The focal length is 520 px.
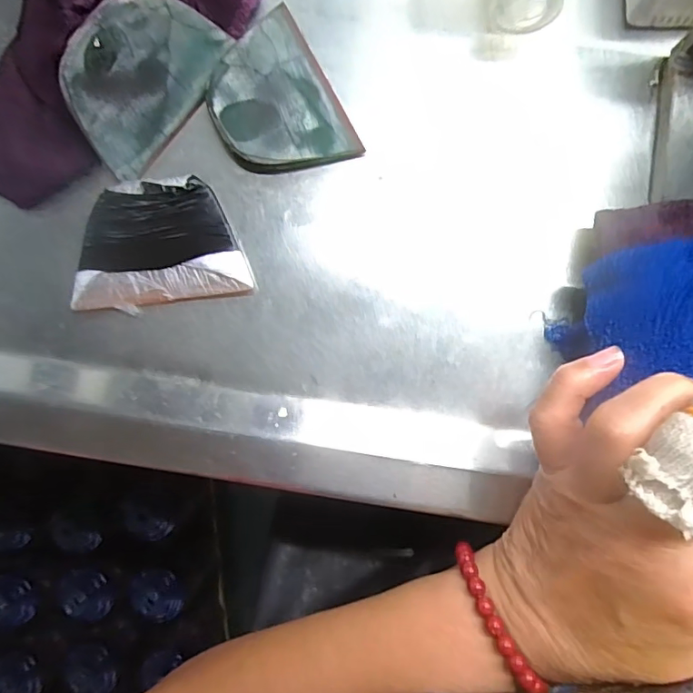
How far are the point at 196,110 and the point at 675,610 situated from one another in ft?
0.958

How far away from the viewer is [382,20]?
0.268m

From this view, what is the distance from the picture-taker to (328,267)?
0.255 metres

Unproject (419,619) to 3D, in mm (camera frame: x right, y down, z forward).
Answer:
(31, 118, 220)

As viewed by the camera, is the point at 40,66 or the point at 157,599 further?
the point at 157,599

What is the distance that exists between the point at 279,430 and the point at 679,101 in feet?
0.812

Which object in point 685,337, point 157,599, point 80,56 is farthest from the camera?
point 157,599

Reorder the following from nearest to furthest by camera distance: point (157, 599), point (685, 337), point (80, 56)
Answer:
point (685, 337) < point (80, 56) < point (157, 599)

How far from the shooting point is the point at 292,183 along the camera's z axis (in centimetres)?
25.8

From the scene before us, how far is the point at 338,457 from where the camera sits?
0.245 m

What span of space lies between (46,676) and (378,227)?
0.835 m

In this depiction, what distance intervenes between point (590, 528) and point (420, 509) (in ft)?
0.270

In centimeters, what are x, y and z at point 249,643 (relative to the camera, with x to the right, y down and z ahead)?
(-5.0, 15.4, 26.3)

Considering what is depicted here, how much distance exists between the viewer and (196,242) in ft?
0.830

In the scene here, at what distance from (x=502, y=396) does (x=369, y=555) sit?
0.190 m

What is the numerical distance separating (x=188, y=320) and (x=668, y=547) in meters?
0.217

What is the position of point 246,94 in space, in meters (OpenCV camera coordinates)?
(-0.049, -0.123, 0.254)

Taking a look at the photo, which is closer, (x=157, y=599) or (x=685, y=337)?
(x=685, y=337)

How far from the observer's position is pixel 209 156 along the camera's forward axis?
0.263m

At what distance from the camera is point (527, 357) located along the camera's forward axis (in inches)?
9.89

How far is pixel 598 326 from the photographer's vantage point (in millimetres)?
220

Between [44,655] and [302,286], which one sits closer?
[302,286]

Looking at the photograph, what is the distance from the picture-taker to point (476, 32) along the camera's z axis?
268 mm
